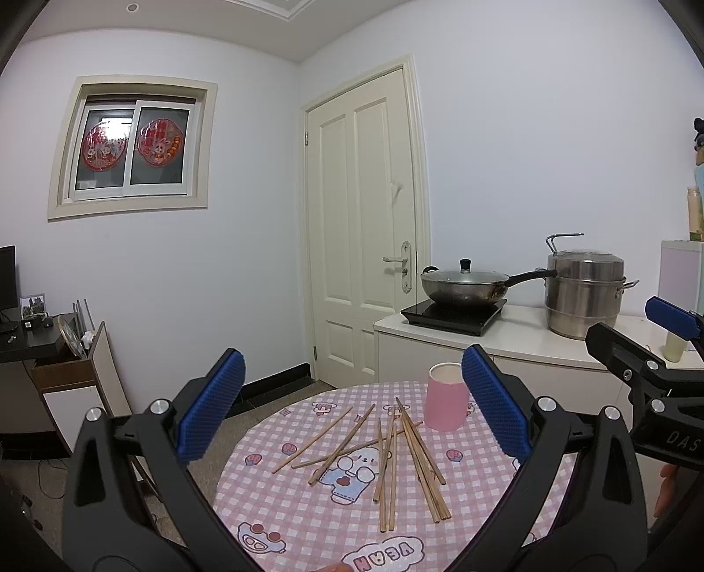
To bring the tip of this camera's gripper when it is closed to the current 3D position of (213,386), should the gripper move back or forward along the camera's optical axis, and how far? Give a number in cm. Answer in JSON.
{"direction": "back", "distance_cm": 4.6}

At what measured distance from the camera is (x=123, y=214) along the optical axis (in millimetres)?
1053

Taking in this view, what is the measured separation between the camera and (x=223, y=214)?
1501 mm

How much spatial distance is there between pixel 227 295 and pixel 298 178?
943mm

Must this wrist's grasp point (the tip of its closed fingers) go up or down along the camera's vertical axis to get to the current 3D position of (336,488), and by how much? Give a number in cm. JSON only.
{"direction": "down", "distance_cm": 27.8}

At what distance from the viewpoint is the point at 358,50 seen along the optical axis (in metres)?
1.370

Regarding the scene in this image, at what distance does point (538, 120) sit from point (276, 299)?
1.831m

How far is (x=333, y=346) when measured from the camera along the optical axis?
180.1cm

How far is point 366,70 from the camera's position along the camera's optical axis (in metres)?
1.356

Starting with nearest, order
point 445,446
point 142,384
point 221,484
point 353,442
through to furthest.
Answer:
point 221,484 < point 445,446 < point 353,442 < point 142,384

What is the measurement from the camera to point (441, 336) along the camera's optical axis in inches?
28.86

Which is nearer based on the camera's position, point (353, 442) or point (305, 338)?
point (353, 442)

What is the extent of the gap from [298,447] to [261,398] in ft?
4.914

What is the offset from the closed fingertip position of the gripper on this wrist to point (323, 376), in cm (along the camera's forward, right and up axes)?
(179.0, -23.1, -75.1)

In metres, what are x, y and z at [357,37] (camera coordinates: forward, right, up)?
(1.355, 0.023, 1.608)

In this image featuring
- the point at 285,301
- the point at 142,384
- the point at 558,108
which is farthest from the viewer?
the point at 285,301

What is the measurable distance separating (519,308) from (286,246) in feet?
4.866

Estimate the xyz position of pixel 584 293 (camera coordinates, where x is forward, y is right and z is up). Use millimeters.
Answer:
(543, 624, -59)

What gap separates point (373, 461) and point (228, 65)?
2.204 metres

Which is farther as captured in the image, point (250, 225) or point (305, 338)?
point (305, 338)

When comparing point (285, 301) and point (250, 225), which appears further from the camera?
point (285, 301)

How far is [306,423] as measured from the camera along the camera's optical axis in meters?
0.464

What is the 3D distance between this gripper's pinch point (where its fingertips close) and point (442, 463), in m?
0.366

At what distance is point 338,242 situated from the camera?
166.4cm

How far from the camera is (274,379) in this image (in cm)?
179.0

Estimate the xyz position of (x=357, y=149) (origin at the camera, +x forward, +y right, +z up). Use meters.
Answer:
(1.484, 0.014, 0.710)

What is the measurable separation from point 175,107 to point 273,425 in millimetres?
1853
